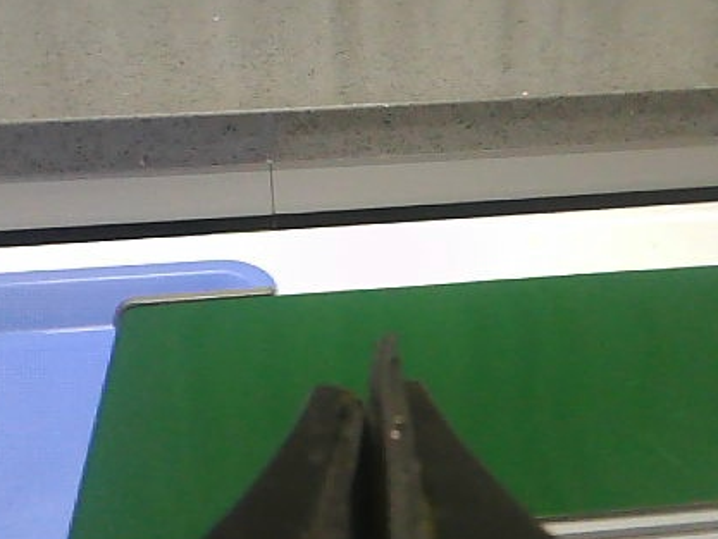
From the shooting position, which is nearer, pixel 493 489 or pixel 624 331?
pixel 493 489

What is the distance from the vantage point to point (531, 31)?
67.6cm

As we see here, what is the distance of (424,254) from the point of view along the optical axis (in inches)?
22.84

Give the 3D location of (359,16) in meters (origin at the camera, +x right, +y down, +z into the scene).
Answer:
(0.000, -0.217, 0.718)

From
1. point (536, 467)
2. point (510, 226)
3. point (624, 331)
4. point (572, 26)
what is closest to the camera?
point (536, 467)

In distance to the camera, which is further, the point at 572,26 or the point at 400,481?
the point at 572,26

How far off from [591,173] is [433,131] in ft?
0.418

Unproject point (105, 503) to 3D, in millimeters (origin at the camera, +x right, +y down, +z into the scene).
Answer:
(-96, 89, 326)

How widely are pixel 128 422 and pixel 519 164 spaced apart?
35.4cm

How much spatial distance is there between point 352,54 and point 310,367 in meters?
0.331

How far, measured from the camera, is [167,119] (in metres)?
0.555

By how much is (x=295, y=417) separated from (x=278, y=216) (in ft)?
0.912

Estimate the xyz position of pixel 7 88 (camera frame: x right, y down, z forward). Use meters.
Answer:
(-0.245, -0.126, 0.592)

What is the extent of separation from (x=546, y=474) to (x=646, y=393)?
68 millimetres

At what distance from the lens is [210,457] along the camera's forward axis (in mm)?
345

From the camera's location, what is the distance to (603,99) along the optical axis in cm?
57.3

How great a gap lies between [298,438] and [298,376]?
0.286 metres

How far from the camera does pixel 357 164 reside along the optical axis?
59.4 centimetres

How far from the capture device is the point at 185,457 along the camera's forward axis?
1.133ft

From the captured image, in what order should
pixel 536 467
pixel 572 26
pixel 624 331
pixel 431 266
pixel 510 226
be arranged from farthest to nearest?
pixel 572 26 > pixel 510 226 > pixel 431 266 > pixel 624 331 > pixel 536 467

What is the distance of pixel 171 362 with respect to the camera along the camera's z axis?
15.45 inches

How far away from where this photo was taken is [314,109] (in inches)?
22.09

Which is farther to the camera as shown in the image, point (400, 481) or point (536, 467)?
point (536, 467)
